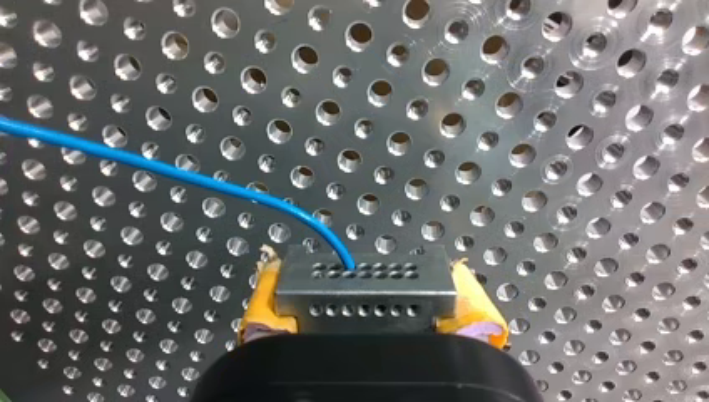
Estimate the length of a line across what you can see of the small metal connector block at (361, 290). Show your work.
True size ≈ 3.9 cm
Edge pixels: (276, 291), (453, 289)
Apparent size = √((453 - 276)² + (291 - 289)²) = 177 px
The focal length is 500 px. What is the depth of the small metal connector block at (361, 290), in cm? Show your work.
Distance from the camera = focal length · true size / apparent size = 500 · 3.9 / 177 = 11.0 cm
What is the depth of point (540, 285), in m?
0.213
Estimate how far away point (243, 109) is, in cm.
18.7
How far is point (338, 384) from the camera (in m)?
0.074
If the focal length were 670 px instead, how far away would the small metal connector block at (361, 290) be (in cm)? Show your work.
Distance from the camera = focal length · true size / apparent size = 670 · 3.9 / 177 = 14.8 cm
